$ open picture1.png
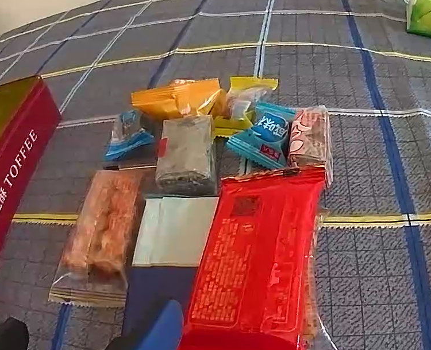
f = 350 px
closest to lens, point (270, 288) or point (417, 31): point (270, 288)
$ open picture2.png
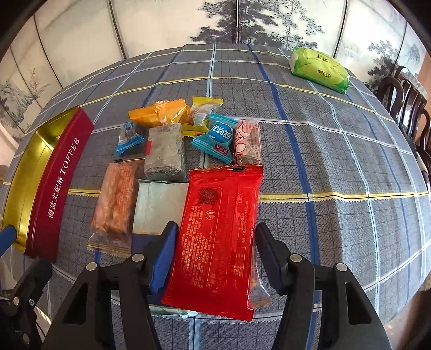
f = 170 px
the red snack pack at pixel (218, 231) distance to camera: 10.5 centimetres
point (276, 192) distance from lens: 15.2 centimetres
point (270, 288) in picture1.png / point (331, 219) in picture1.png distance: 7.9 centimetres
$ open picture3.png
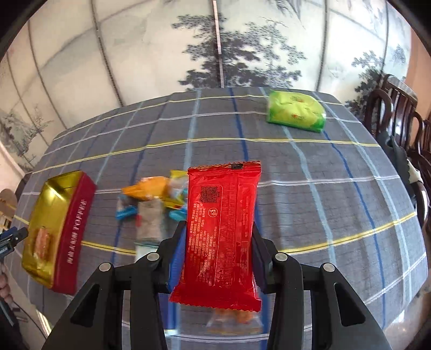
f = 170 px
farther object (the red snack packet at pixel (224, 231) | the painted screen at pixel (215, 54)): the painted screen
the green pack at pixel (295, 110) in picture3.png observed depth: 30.5 centimetres
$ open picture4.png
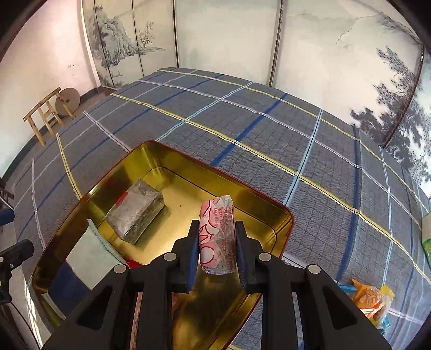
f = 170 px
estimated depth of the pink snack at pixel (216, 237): 9.6 centimetres
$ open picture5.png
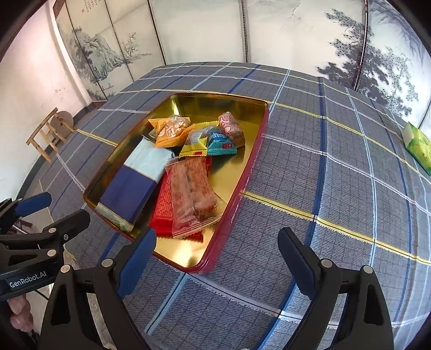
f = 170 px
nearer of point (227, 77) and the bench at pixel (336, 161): the bench at pixel (336, 161)
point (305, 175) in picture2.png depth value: 15.9 centimetres
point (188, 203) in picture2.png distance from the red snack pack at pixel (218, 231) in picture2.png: 3.2 centimetres
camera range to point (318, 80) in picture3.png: 59.5 centimetres
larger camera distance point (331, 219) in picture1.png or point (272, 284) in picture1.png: point (331, 219) in picture1.png
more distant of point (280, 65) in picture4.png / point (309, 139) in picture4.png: point (280, 65) in picture4.png
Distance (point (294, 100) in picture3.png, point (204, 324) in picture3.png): 43.5 centimetres
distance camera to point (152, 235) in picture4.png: 16.0 centimetres
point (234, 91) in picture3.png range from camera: 46.9 centimetres
